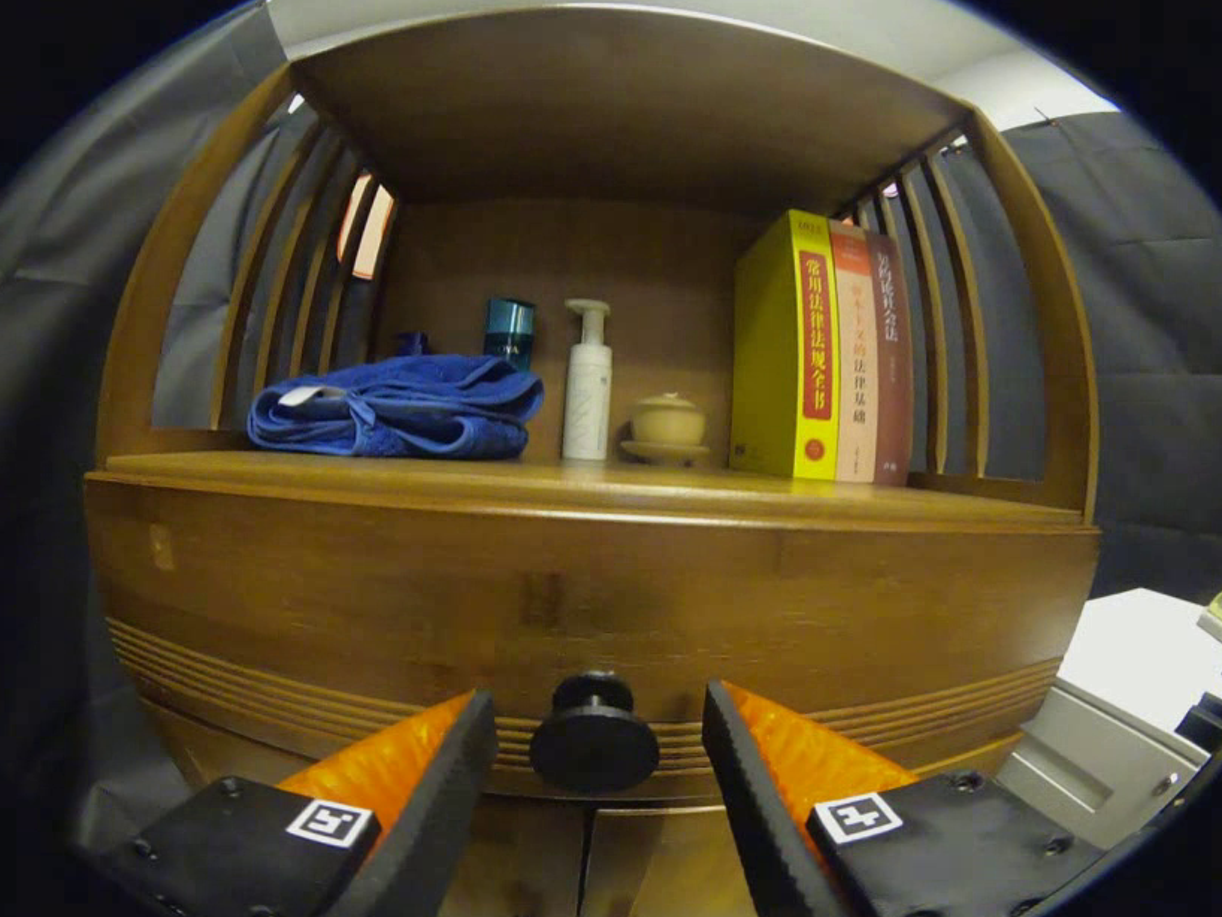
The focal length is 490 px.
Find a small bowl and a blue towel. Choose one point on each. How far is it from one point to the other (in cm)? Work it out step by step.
Small bowl: at (667, 420), depth ≈ 48.2 cm
Blue towel: at (414, 405), depth ≈ 27.4 cm
Offset across the image ≈ 17.9 cm
Depth offset = 48.2 - 27.4 = 20.8 cm
Straight-line distance = √(offset across the image² + depth offset²) = √(17.9² + 20.8²) = 27.4 cm
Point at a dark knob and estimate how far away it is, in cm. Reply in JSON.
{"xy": [593, 744], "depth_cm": 13.1}
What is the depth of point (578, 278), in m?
0.558
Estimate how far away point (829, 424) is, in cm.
38.1
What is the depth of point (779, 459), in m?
0.410
